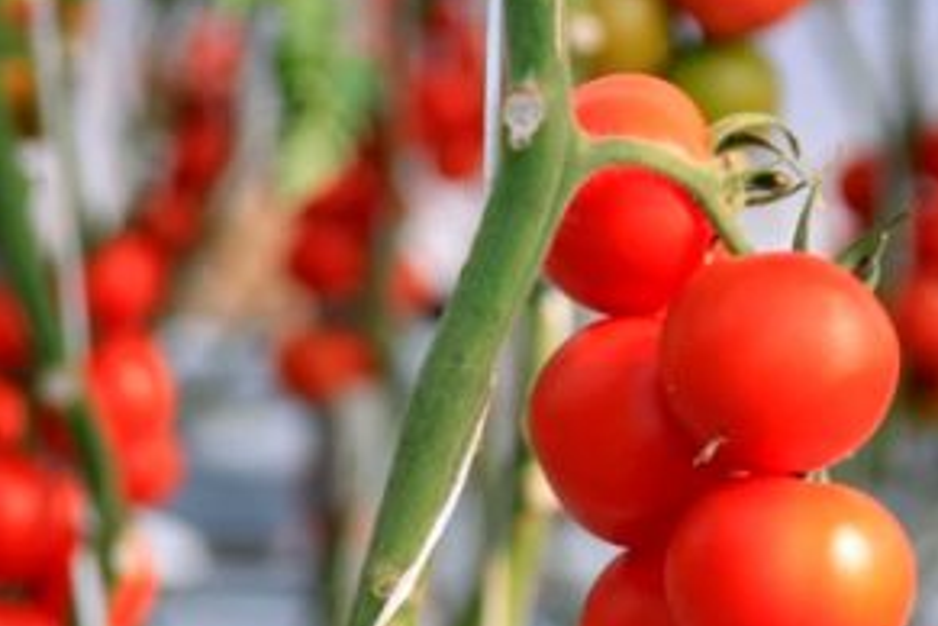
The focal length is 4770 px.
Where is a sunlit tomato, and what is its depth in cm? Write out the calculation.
Position in the image: (788, 585)
Edges: (665, 575), (913, 592)
Size in the image = √((913 - 665)² + (592 - 575)²) = 249 px
Real size ≈ 5.9 cm
Depth = focal length × real size / size in the image = 4770 × 5.9 / 249 = 113.0 cm
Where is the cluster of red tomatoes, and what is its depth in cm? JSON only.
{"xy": [749, 559], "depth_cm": 112.6}
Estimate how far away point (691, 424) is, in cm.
115.2
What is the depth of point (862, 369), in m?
1.142
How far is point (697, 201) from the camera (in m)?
1.166
